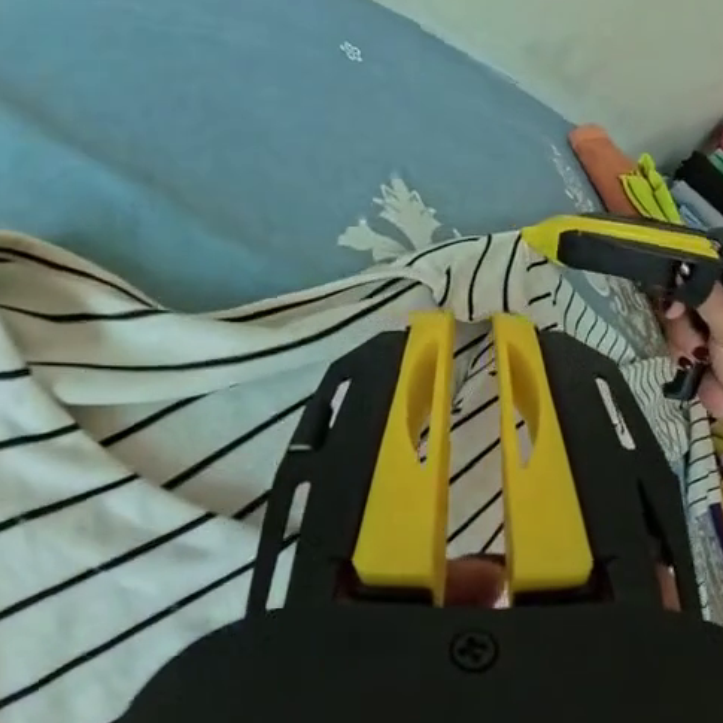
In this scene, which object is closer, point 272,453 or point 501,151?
point 272,453

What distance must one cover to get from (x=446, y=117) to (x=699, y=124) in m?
1.056

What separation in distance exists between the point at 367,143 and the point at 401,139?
48mm

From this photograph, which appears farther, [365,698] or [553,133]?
[553,133]

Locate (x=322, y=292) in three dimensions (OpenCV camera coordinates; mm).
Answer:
(-22, -37, 227)

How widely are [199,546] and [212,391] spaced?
6.3 centimetres

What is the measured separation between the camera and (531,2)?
1.447 ft

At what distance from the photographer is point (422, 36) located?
0.441 metres

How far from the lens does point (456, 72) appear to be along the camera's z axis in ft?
1.509

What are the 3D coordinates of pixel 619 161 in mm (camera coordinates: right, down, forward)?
(457, -372, 606)

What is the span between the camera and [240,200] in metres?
0.224

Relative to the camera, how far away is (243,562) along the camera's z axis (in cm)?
15.6

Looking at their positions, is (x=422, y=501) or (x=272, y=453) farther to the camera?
(x=272, y=453)

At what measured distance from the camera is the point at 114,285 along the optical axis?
0.549ft

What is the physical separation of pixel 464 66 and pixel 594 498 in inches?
24.29

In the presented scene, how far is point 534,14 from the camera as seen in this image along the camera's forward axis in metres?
0.464

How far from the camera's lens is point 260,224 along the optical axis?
0.228m
